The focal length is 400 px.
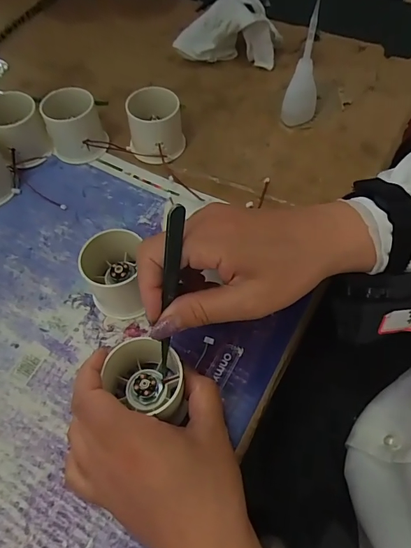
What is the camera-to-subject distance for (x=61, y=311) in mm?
324

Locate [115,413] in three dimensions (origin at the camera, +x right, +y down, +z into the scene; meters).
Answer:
(-0.050, 0.077, 0.220)

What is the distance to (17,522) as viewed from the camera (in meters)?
0.250

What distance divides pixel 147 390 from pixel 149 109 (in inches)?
10.71

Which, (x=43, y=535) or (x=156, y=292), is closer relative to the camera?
(x=156, y=292)

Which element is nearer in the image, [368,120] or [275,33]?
[368,120]

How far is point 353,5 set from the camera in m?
0.530

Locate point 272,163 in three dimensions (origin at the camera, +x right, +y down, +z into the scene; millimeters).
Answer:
(66, -109, 393)

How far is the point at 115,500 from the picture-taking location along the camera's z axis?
232 mm

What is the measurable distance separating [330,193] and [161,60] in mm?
280

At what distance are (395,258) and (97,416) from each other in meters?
0.202

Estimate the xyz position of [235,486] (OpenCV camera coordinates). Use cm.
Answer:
(1.6, 11.6, 21.5)

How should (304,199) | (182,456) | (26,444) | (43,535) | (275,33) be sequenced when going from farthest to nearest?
(275,33), (304,199), (26,444), (43,535), (182,456)

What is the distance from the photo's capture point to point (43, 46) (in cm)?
48.8

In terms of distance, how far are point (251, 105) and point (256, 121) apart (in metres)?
0.027

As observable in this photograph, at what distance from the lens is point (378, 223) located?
9.54 inches

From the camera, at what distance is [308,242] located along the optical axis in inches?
8.78

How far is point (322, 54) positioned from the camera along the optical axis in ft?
1.579

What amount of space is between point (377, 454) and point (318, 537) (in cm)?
7.5

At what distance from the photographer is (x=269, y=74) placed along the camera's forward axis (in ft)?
1.539

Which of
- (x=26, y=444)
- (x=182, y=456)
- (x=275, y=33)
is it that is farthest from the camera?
(x=275, y=33)

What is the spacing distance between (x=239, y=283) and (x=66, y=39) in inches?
17.89

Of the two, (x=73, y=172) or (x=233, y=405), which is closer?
(x=233, y=405)
